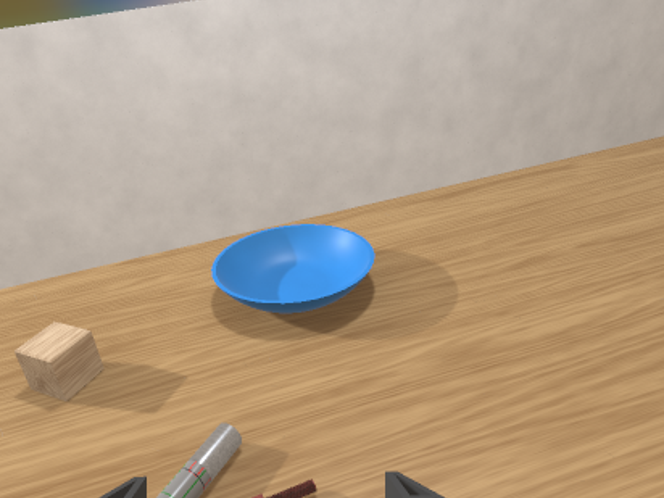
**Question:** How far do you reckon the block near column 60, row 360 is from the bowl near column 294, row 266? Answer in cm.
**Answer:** I get 18.5 centimeters.

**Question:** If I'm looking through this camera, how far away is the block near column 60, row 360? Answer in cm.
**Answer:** That's 28.1 centimeters.

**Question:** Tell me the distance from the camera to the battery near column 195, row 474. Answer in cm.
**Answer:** The depth is 22.6 centimeters.

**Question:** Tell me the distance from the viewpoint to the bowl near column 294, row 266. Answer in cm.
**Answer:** I'd say 40.9 centimeters.

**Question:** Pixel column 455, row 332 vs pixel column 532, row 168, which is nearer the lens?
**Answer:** Pixel column 455, row 332 is closest.

